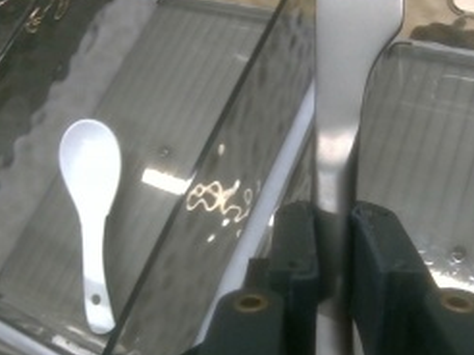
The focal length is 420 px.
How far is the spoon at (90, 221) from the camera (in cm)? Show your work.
Real size ≈ 13.0 cm
Opposite edges: (90, 120), (90, 328)
Apparent size = 328 - 120 = 208 px
Distance from the camera = focal length × real size / apparent size = 420 × 13.0 / 208 = 26.2 cm
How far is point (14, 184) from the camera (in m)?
0.267
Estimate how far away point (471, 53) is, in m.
0.260
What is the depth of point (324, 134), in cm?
8.4
